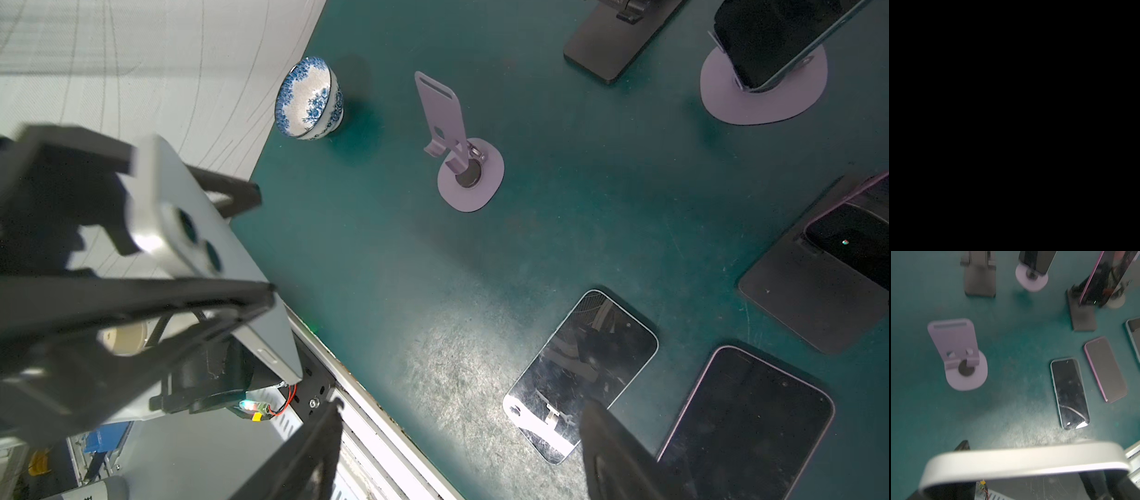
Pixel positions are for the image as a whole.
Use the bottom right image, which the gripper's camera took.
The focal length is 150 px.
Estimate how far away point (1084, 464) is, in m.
0.05
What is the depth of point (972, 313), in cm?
34.0
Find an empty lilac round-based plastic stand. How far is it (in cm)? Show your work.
Location: (956, 351)
Edge pixels: (942, 359), (977, 346)
Span in the image = sqrt((977 - 942)**2 + (359 - 346)**2) = 37 px
Actual span ~ 6.4 cm
Depth = focal length * actual span / span in the image = 150 * 6.4 / 37 = 25.9 cm
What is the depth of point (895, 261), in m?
0.33
